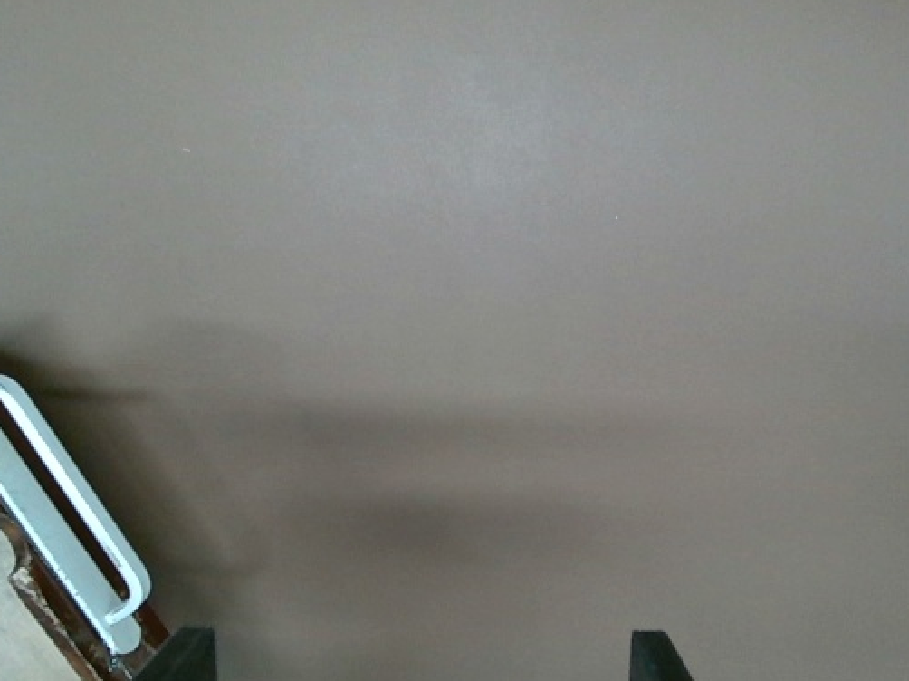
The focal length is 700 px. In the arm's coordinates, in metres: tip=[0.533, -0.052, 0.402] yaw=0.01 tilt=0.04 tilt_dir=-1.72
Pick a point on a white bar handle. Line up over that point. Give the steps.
White bar handle: at (42, 498)
Where the gripper would land: (455, 342)
Error right in the picture: about -0.255 m
Error up in the picture: about -0.072 m
Picture right, in the arm's axes = (cos(yaw), sin(yaw)) = (cos(0.01), sin(0.01)) = (1.000, 0.010)
Picture up, in the arm's axes = (-sin(yaw), cos(yaw)) = (-0.010, 1.000)
Move = error right * picture right + error up * picture up = -0.255 * (1.000, 0.010) + (-0.072) * (-0.010, 1.000) = (-0.254, -0.075) m
Target = tip + move = (0.533, -0.052) + (-0.254, -0.075) = (0.279, -0.127) m
Length of the move = sqrt((-0.254)^2 + (-0.075)^2) = 0.265 m
Already lined up (within 0.02 m)? 0.265 >= 0.02, so no
